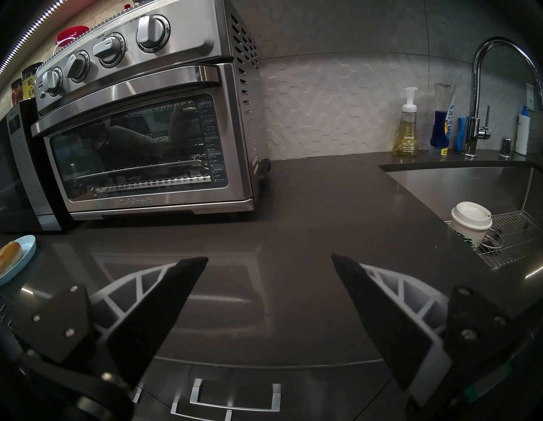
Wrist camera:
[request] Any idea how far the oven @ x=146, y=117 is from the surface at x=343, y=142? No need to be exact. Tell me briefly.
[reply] Taking depth into account, the oven @ x=146, y=117 and the surface at x=343, y=142 are 56cm apart.
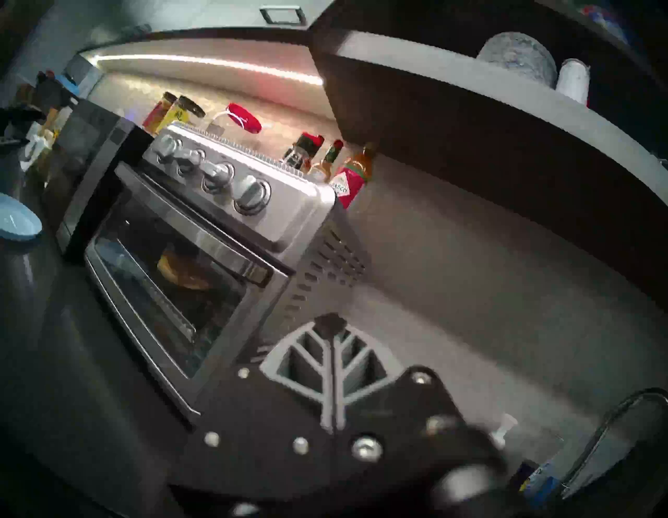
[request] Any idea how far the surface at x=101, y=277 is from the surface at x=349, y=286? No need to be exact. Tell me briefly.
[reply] Taking depth into account, the surface at x=101, y=277 and the surface at x=349, y=286 are 42cm apart.
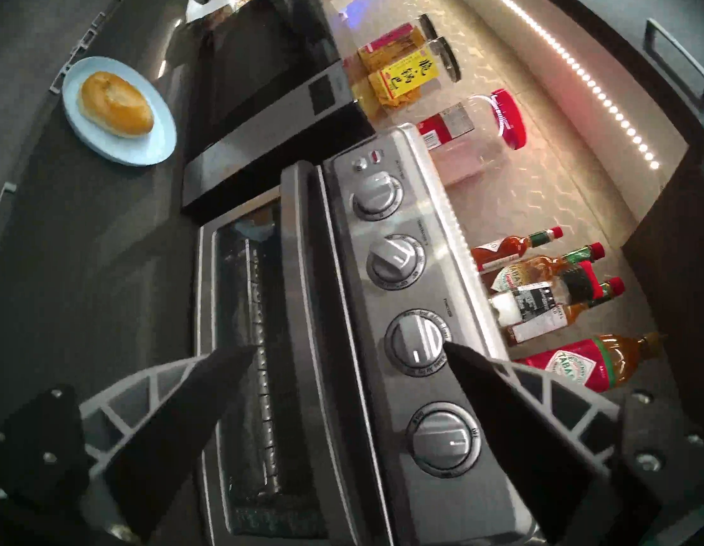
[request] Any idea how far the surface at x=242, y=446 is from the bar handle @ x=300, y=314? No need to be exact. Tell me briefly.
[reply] Taking depth into account, the surface at x=242, y=446 and the bar handle @ x=300, y=314 are 18cm apart.
